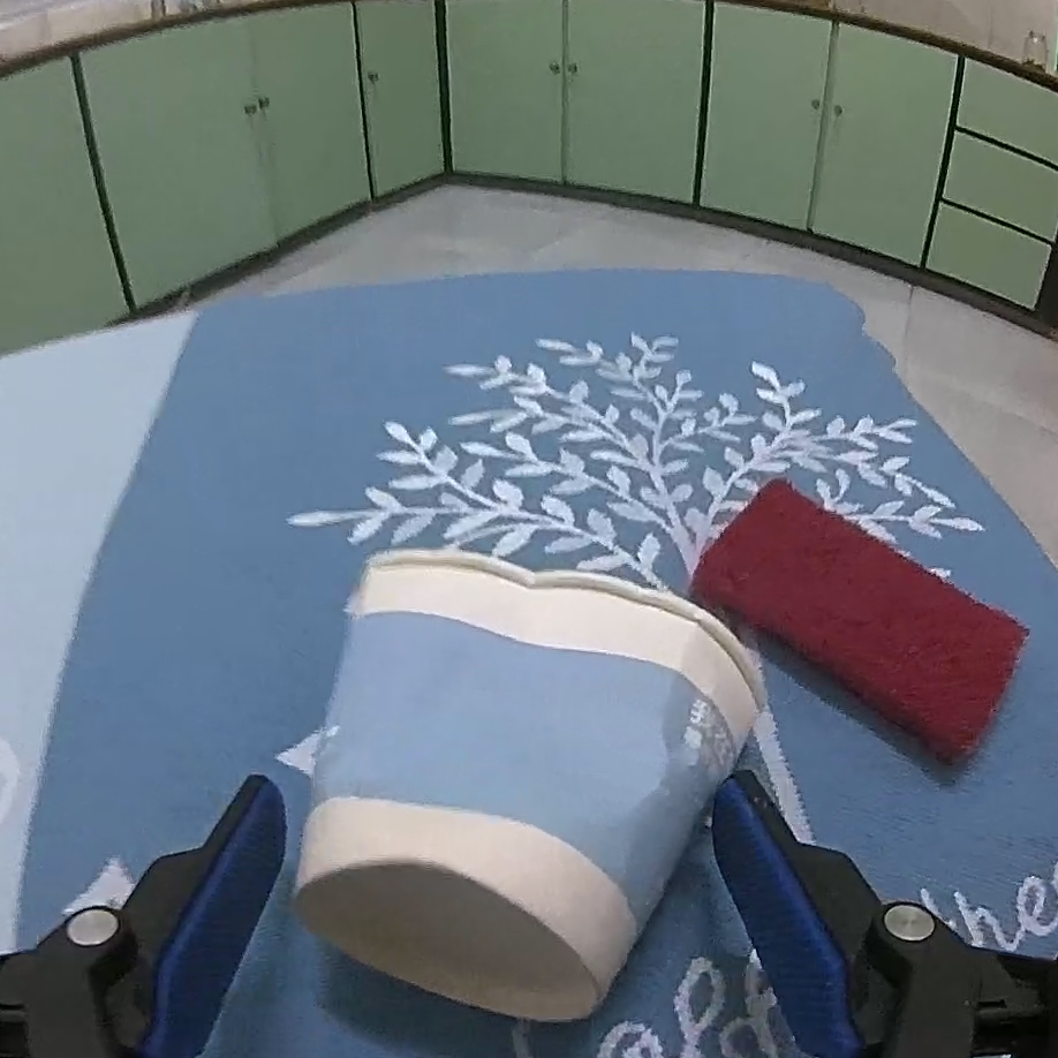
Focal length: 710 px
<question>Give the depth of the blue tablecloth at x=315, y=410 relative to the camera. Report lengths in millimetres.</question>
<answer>242 millimeters</answer>
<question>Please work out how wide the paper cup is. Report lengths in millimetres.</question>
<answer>63 millimeters</answer>
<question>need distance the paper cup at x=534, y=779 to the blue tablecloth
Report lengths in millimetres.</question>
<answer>185 millimeters</answer>
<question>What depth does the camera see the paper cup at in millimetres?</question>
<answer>99 millimeters</answer>
